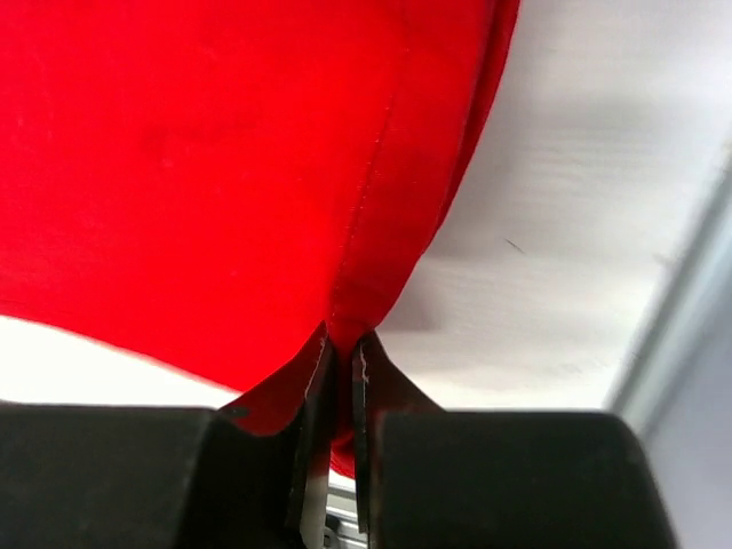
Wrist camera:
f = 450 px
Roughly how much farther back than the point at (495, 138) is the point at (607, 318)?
The depth offset of the point at (607, 318) relative to the point at (495, 138) is 0.030m.
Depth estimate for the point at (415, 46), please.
The camera sees the point at (415, 46) at a depth of 0.123m.
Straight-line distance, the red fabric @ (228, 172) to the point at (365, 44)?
The red fabric @ (228, 172) and the point at (365, 44) are 0.067m apart.
